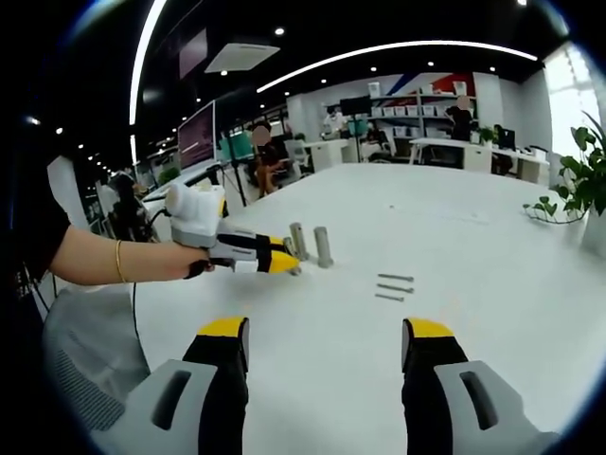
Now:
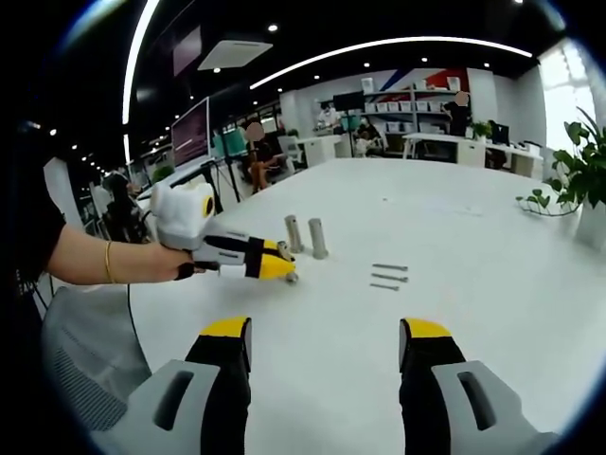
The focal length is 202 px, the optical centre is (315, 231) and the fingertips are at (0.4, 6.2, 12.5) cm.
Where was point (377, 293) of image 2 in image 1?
[383, 303]
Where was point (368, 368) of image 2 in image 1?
[371, 375]
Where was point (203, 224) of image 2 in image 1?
[217, 223]
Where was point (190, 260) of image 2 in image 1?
[206, 257]
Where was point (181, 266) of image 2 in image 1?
[193, 264]
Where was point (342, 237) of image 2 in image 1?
[347, 243]
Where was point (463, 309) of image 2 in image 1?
[468, 318]
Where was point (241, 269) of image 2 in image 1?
[254, 264]
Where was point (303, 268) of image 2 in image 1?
[308, 276]
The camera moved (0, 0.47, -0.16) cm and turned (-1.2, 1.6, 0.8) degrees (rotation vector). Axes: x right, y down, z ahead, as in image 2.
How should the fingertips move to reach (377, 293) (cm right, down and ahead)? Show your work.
In image 1: (383, 303)
Lens distortion: small
With the camera's turn undone = (383, 303) rotated by (1.2, -1.6, -0.8) degrees = (377, 297)
Shift in y = 297 - 293 = 4 px, too small to triangulate
Estimated depth ~ 24.1 cm
Right of the camera ~ 8.0 cm
Down from the camera ~ 7.9 cm
Offset = (right, down, depth) - fingertips = (8.0, 7.9, 24.1) - (0.4, 6.2, 12.5) = (7.6, 1.7, 11.6) cm
If I closed now, would that point be between the fingertips? no
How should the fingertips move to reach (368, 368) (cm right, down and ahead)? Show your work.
In image 1: (371, 375)
Lens distortion: too large to triangulate
Estimated depth ~ 15.6 cm
Right of the camera ~ 5.1 cm
Down from the camera ~ 13.1 cm
Offset = (right, down, depth) - fingertips = (5.1, 13.1, 15.6) - (0.4, 6.2, 12.5) = (4.7, 6.9, 3.1) cm
If I closed now, would that point be between the fingertips? no
